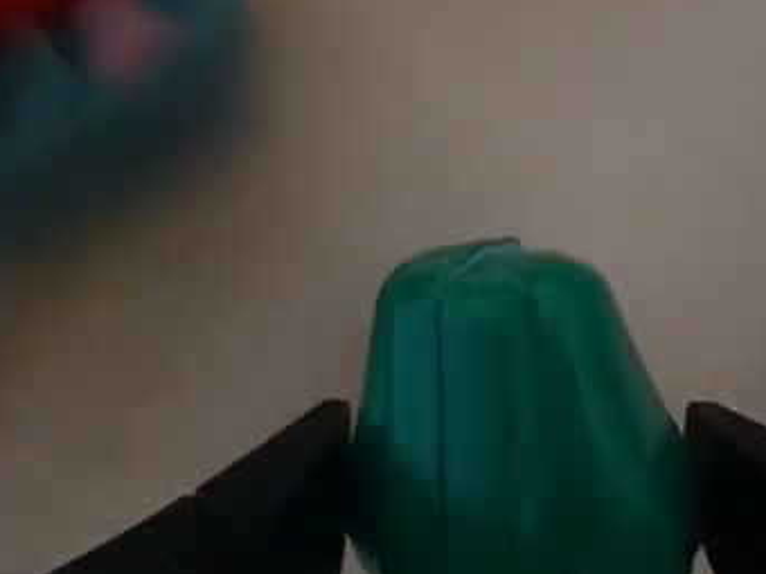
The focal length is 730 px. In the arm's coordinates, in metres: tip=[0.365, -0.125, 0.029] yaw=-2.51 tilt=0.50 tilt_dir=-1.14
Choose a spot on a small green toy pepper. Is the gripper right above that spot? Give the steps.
Small green toy pepper: at (514, 455)
Spot straight below the gripper: (520, 442)
Gap right in the image ~ -0.006 m
Gap up in the image ~ -0.001 m
Image right, in the arm's axes = (cos(yaw), sin(yaw)) = (cos(-2.51), sin(-2.51)) = (-0.807, -0.590)
Image up, in the arm's axes = (-sin(yaw), cos(yaw)) = (0.590, -0.807)
Move = gap right * image right + gap up * image up = -0.006 * (-0.807, -0.590) + (-0.001) * (0.590, -0.807) = (0.004, 0.004) m
New position = tip + move = (0.365, -0.125) + (0.004, 0.004) = (0.369, -0.121) m
Length of the move = sqrt(0.004**2 + 0.004**2) = 0.006 m
Lined up (within 0.02 m)? 0.006 < 0.02, so yes
